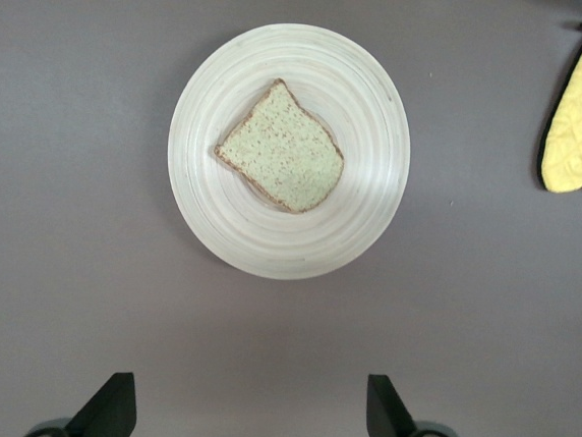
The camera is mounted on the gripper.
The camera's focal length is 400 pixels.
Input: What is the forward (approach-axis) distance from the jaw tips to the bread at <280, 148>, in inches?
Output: 13.0 inches
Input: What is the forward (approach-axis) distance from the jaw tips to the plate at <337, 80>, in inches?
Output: 13.3 inches
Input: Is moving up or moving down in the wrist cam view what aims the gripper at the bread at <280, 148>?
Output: up
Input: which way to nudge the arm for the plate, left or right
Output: right
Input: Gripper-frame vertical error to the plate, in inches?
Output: 9.4 inches up
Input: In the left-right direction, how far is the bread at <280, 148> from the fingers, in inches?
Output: 0.6 inches to the right
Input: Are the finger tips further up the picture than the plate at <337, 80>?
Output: no
